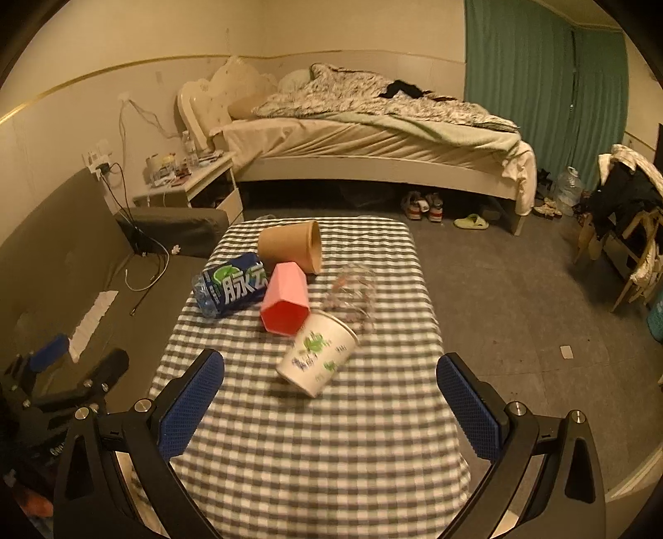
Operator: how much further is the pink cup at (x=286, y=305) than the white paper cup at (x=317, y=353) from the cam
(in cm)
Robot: 4.7
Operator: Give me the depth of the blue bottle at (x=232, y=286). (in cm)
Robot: 34.4
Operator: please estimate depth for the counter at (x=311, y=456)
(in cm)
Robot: 22.6
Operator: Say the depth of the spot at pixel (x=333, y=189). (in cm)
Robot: 178.0
